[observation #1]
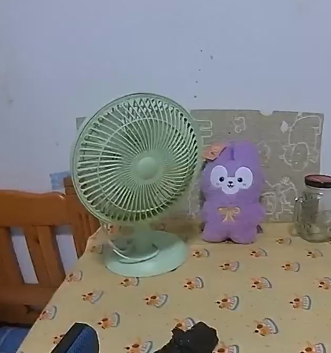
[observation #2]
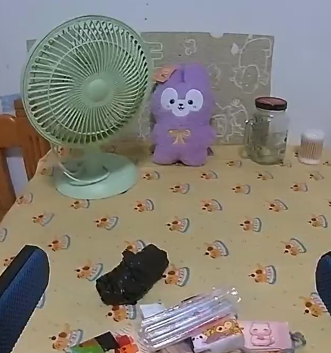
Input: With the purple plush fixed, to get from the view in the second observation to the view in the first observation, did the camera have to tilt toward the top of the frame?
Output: yes
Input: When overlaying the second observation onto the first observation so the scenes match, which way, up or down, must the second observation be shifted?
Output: down
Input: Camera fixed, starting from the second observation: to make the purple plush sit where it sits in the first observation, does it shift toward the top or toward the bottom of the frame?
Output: toward the bottom
